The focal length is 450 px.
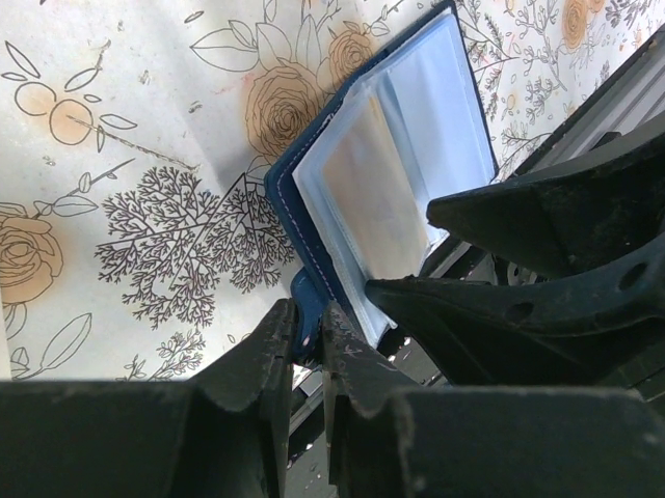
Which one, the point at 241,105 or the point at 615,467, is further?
the point at 241,105

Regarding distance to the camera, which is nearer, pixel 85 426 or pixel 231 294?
pixel 85 426

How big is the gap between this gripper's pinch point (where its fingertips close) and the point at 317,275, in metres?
0.016

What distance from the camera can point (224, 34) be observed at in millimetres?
150

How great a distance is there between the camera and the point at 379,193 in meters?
0.191

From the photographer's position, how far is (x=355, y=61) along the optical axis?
0.192 meters

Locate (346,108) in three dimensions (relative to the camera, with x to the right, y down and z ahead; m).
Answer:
(0.005, -0.054, 0.173)

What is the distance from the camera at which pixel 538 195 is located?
0.175 meters

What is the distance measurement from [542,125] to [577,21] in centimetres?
7.9

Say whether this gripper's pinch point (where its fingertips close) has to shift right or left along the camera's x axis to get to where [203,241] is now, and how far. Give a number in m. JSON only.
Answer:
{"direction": "left", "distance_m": 0.038}

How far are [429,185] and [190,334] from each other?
13.5 centimetres

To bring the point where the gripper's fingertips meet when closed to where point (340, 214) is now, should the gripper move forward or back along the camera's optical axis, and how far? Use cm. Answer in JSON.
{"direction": "forward", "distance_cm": 1.9}

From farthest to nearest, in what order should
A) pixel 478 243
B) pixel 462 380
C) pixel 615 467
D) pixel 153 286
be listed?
1. pixel 478 243
2. pixel 462 380
3. pixel 153 286
4. pixel 615 467

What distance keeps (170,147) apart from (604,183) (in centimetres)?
14.8

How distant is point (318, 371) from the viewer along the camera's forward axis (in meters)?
0.224

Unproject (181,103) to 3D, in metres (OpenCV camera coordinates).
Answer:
(-0.050, -0.048, 0.145)

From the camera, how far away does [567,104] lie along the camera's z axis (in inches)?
13.31

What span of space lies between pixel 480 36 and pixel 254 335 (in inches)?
8.72

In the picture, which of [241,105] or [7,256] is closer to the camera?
[7,256]

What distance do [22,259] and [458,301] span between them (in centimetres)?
13.1

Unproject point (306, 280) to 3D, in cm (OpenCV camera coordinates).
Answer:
(-1.0, 1.1, 16.0)

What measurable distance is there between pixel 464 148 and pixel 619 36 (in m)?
0.248

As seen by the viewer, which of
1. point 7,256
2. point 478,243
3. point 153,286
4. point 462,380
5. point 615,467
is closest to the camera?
point 615,467

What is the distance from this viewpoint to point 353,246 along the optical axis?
0.576ft

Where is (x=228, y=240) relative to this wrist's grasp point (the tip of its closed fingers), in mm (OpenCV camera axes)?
(-30, -24, 17)

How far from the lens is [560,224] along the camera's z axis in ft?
0.585

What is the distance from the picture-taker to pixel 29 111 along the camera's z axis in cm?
11.7
